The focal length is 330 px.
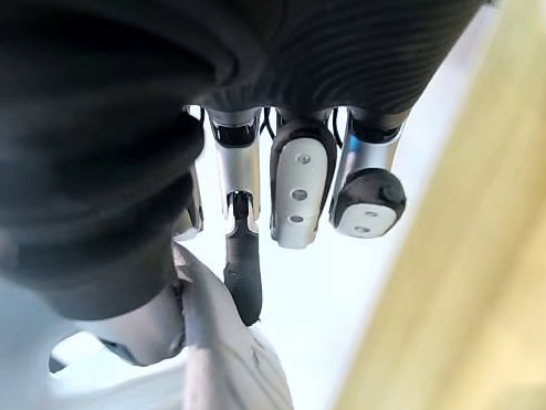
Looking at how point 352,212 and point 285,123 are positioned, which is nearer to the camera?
point 285,123

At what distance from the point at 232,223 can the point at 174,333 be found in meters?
0.049

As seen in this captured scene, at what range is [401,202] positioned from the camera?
0.379ft

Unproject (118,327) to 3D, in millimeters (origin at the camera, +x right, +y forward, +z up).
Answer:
(-36, 74, -28)

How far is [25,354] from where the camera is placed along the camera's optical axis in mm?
95

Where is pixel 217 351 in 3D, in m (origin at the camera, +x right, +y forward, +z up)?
(-0.015, 0.085, -0.039)

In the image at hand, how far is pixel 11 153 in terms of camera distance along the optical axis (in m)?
0.043

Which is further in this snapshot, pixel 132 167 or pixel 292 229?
pixel 292 229

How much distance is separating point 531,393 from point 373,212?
0.740 feet

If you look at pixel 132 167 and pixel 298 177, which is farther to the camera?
pixel 298 177

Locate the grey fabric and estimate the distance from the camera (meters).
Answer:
[222, 398], 0.081 meters

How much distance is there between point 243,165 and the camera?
0.377 ft

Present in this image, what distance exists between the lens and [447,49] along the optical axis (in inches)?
2.49

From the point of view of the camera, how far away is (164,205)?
2.46 inches

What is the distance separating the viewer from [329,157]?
104 mm

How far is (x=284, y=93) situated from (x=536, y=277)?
0.815 ft

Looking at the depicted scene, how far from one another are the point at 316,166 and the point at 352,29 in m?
0.055

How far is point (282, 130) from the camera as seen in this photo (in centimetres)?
9.6
